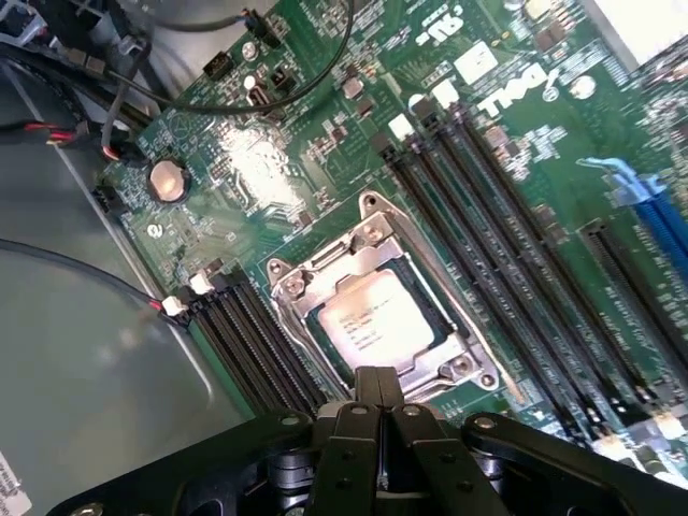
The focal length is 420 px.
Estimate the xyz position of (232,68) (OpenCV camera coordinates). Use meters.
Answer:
(-0.052, -0.091, 0.196)

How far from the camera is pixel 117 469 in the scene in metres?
0.157

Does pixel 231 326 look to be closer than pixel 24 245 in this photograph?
No

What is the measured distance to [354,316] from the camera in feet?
0.626

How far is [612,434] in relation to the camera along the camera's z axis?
16.2cm

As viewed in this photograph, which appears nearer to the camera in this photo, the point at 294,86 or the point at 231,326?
the point at 294,86

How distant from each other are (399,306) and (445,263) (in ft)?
0.089

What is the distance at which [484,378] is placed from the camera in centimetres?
18.6

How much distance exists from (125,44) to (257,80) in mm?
93

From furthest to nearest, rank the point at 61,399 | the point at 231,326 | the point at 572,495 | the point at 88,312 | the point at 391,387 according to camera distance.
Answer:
the point at 231,326, the point at 88,312, the point at 61,399, the point at 391,387, the point at 572,495

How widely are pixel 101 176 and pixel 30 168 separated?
1.29 inches

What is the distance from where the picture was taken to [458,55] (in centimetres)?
17.0

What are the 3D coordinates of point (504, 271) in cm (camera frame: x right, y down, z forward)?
(6.6, 0.4, 17.4)

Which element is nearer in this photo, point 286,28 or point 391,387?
point 391,387

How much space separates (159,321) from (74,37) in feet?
0.468

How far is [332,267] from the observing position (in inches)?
7.56

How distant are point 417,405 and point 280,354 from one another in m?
0.109

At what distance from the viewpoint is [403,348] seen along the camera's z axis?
0.614ft

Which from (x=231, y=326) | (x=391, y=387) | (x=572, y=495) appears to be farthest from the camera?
(x=231, y=326)

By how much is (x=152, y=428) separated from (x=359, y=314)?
0.101 meters

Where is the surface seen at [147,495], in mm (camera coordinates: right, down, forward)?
(-35, 41, 75)

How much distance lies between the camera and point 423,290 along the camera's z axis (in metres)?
0.184

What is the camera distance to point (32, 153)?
20.4cm
